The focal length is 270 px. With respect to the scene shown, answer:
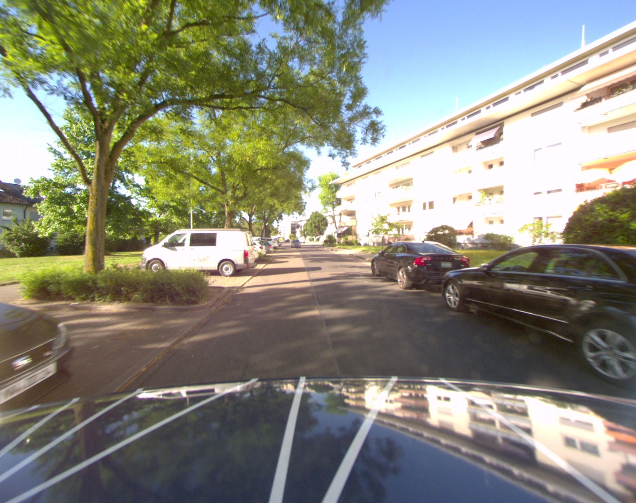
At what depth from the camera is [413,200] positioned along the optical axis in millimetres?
35224

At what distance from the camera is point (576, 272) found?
500cm

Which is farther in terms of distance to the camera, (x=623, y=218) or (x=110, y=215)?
(x=110, y=215)

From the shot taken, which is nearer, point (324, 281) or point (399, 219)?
point (324, 281)

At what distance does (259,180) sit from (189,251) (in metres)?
6.84

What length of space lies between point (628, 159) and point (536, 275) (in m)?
22.6

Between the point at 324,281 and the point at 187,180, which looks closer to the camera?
the point at 324,281

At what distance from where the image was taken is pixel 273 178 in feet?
53.7

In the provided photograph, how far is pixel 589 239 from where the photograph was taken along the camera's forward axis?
8715mm

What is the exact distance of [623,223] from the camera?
782cm

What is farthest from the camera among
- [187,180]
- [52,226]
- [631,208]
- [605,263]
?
[52,226]

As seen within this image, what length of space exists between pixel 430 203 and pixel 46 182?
38.4 metres

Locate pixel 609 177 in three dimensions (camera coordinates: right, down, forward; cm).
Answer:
(1928, -497, 1908)

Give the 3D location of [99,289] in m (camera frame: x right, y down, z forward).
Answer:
(-5.12, 0.87, 6.08)

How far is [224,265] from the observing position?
435 inches

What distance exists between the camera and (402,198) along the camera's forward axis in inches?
1374

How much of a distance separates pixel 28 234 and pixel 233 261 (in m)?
25.4

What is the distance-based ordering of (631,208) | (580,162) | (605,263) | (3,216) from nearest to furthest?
(605,263) → (631,208) → (580,162) → (3,216)

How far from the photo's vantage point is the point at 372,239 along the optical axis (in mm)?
42697

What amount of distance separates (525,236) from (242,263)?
23779mm

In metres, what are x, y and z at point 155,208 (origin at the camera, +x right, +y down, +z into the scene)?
(-17.33, -4.55, 27.62)

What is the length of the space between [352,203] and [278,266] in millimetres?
33021

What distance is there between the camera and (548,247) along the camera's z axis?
2199 centimetres
